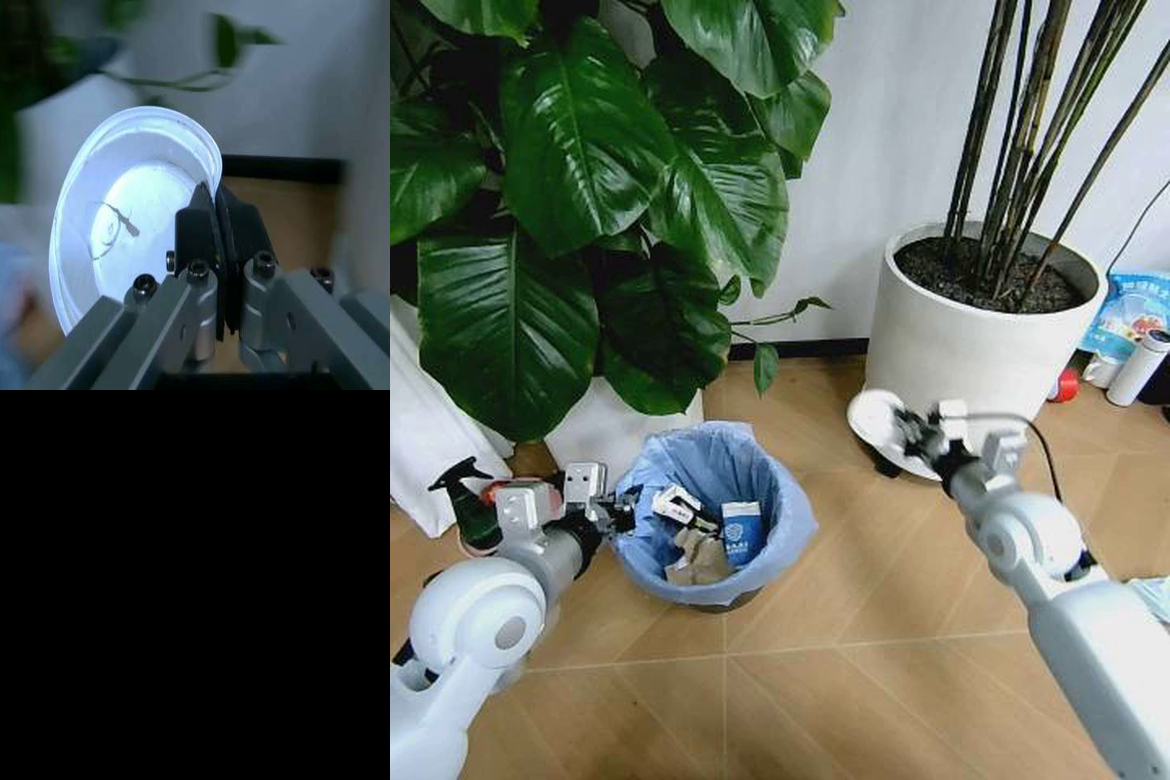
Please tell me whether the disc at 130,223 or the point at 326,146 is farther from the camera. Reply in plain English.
Seen from the camera, of the disc at 130,223 and the point at 326,146 the further one is the point at 326,146.
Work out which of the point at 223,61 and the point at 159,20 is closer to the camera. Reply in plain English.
Between the point at 223,61 and the point at 159,20, the lens is nearest to the point at 223,61.
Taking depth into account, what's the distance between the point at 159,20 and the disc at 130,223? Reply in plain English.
Straight-line distance, the point at 159,20 to the disc at 130,223: 0.652 meters.
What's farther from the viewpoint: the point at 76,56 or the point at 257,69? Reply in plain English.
Of the point at 76,56 and the point at 257,69, the one sitting further away is the point at 257,69.
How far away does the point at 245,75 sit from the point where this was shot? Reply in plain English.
The z-distance from the camera to the point at 245,75 is 0.719 meters.
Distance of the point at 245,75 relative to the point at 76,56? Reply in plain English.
The vector from the point at 76,56 to the point at 245,75 has a length of 0.485 meters.
